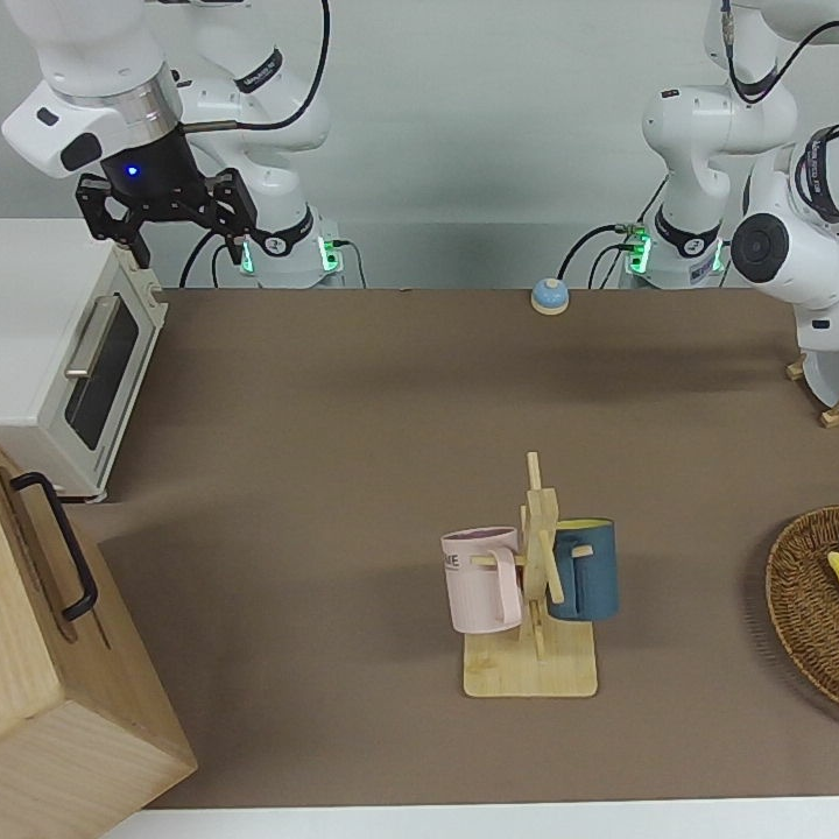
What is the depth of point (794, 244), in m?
0.739
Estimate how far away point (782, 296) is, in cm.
79.2
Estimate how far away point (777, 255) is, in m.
0.744
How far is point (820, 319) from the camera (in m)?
0.848
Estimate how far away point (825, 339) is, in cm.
85.0
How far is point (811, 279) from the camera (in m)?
0.766
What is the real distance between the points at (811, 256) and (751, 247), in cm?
6.2
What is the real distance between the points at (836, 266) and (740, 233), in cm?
11.1
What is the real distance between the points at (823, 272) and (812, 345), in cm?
12.3
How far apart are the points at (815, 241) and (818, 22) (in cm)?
24.7
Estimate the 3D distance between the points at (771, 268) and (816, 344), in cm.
16.1
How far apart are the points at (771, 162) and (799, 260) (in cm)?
12.7
